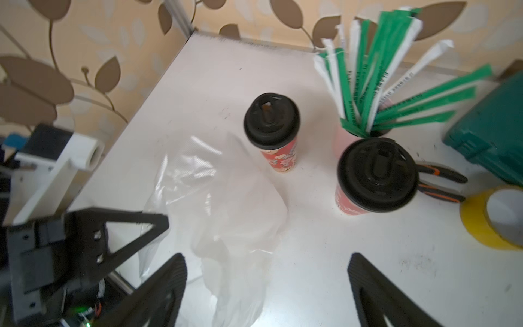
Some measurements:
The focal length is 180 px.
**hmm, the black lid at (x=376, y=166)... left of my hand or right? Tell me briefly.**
Right.

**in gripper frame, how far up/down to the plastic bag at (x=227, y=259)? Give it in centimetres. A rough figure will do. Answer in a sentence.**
You'd move 26 cm down.

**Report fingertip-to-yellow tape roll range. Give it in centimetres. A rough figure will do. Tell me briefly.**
About 40 cm from the yellow tape roll.

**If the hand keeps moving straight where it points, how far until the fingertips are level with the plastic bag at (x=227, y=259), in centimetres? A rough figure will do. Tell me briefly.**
About 19 cm.

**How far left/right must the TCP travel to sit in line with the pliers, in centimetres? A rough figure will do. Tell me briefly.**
Should be 32 cm right.

